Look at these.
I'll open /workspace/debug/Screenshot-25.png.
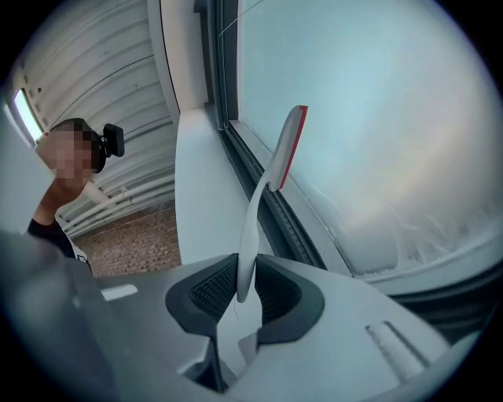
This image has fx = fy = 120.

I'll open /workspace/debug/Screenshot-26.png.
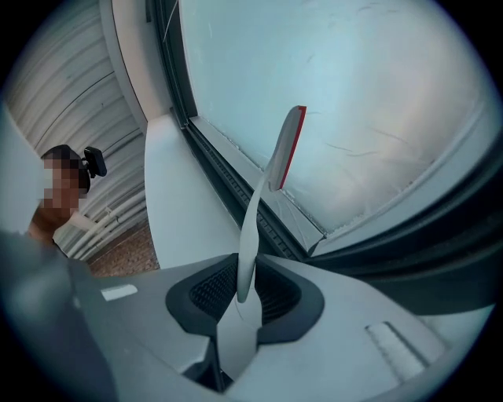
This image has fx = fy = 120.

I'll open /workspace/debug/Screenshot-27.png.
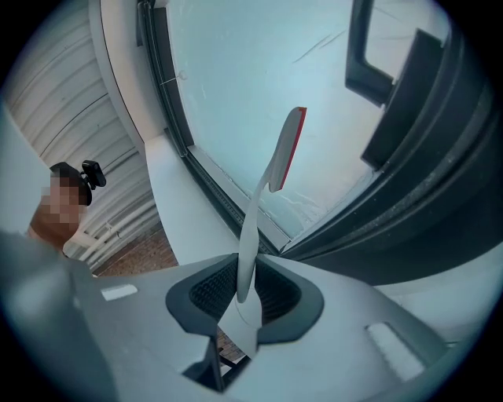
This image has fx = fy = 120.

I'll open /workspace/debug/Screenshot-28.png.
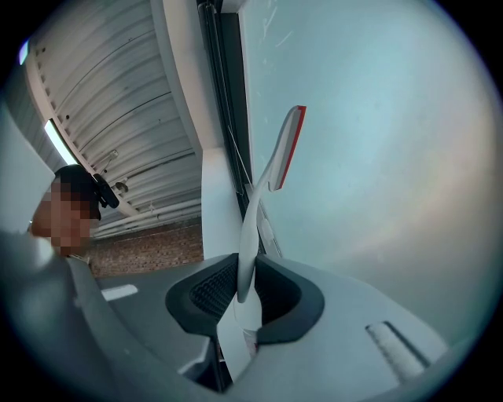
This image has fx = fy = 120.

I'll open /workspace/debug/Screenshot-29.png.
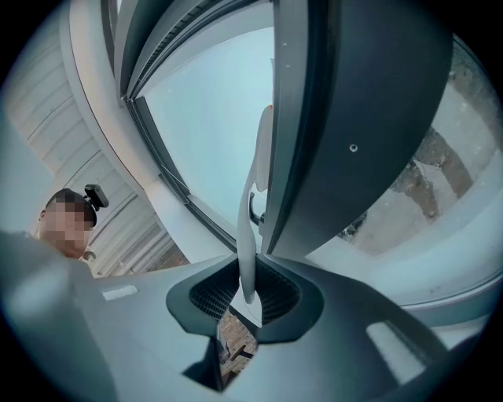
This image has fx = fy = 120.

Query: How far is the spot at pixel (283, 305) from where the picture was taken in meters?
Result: about 0.063 m
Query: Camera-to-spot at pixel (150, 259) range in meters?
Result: about 1.463 m
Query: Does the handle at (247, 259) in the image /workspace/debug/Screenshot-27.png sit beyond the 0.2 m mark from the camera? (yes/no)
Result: no
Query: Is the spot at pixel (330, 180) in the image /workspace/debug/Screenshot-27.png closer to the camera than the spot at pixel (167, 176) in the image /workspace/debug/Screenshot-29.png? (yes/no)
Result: yes
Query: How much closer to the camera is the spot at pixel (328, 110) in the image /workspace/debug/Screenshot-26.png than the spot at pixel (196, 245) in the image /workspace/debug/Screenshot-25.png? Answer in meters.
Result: 0.205 m
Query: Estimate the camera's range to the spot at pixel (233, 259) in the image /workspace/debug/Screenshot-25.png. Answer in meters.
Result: about 0.091 m
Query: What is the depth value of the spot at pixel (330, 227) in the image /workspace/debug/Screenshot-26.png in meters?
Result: about 0.181 m
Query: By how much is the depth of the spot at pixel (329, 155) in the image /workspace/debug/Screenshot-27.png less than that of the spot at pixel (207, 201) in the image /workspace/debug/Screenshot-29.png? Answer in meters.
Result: 0.624 m
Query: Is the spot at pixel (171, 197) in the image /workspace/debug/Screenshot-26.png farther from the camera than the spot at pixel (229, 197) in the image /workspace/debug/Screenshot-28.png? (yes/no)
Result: no
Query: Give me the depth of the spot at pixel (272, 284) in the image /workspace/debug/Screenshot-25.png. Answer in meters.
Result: about 0.073 m
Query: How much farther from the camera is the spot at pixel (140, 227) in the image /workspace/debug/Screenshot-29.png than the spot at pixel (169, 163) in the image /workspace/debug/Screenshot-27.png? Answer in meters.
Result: 0.762 m
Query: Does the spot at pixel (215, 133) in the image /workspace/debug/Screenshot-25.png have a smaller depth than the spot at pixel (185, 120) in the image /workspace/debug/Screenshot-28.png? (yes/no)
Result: yes
